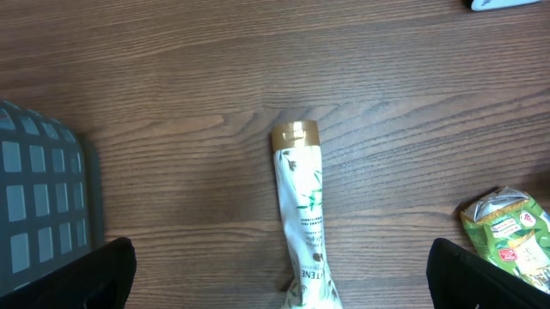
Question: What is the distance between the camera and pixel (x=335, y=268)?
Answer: 30.3 centimetres

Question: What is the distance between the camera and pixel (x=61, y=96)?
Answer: 33.8 centimetres

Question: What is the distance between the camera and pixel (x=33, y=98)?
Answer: 34.1 centimetres

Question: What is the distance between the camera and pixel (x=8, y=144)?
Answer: 20.3 centimetres

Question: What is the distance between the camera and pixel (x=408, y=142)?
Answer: 30.6 centimetres

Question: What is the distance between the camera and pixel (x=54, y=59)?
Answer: 34.2 centimetres

